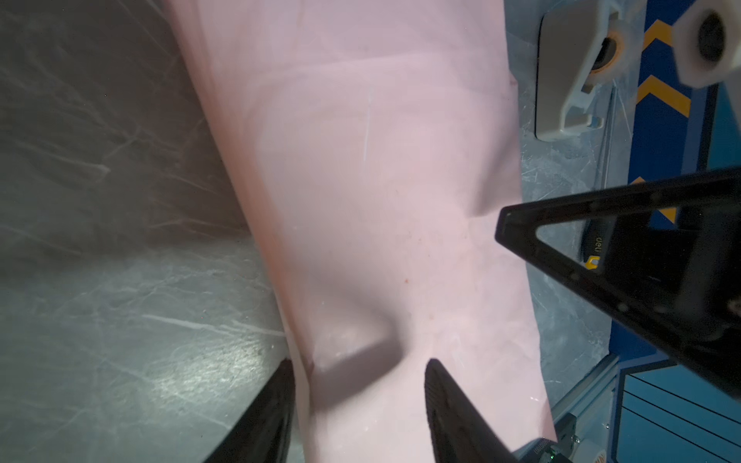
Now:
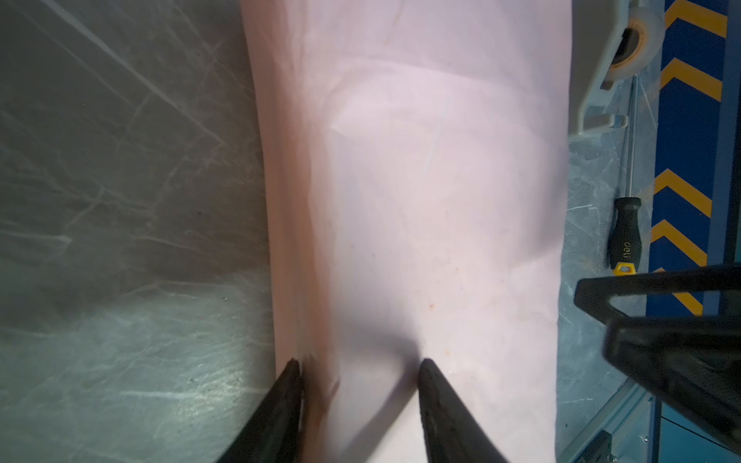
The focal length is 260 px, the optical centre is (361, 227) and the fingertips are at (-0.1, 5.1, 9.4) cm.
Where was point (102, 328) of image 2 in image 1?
[130, 254]
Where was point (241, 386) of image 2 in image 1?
[248, 324]
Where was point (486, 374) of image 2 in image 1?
[466, 323]
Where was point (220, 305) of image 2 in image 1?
[235, 247]
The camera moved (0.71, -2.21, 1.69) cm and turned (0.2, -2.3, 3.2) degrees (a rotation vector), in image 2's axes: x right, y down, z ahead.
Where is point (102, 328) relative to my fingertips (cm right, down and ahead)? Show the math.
In image 1: (130, 254)
Lens distortion: small, but non-square pixels can throw off triangulation
Estimated depth: about 11.1 cm
Right of the camera: about -11.1 cm
Down from the camera: about 4.1 cm
Offset = (right, down, depth) - fingertips = (-11.1, 4.1, 11.1) - (-0.1, 5.1, 9.4) = (-11.0, -1.0, 1.7) cm
If I closed now, would that point be between the fingertips? no
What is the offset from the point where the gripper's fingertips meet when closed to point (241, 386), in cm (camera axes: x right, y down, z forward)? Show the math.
In image 1: (248, 324)
Lens distortion: small
Without the rotation = (248, 324) rotated by (-0.2, 2.3, -3.2) degrees = (266, 329)
Parallax in y = 329 - 386 = -57 px
Pixels from centre = 329 - 227 = 102 px
Depth = (focal length * move down - pixels from centre * move ahead) / parallax = (260 * (-2.21) - 102 * 1.69) / (-57) = (-574.6 - 172.38) / (-57) = -746.98 / (-57) = 13.1 cm
Right of the camera: about -6.0 cm
Down from the camera: about 7.5 cm
Offset = (right, down, depth) - fingertips = (-6.0, 7.5, 13.1) - (-0.1, 5.1, 9.4) = (-5.9, 2.4, 3.7) cm
If I closed now, would that point be between the fingertips? no
